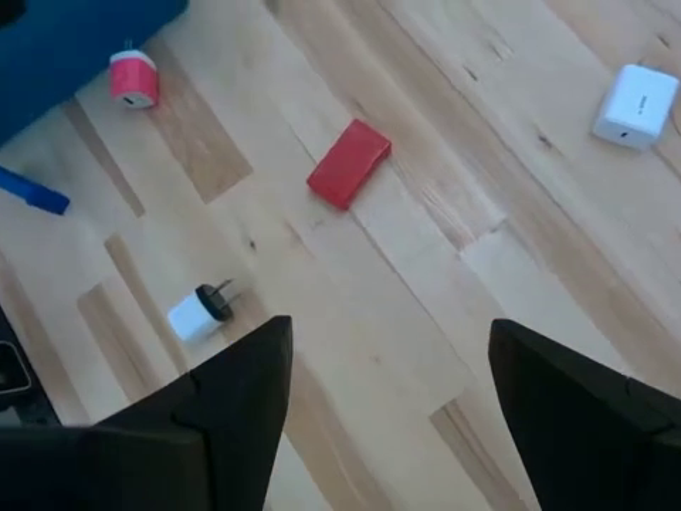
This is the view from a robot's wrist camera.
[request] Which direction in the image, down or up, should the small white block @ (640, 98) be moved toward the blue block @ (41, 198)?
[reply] down
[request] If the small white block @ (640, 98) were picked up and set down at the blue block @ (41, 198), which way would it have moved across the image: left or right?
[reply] left
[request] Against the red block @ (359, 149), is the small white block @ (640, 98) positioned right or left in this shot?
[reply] right
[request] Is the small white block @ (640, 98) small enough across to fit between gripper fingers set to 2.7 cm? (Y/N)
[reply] N
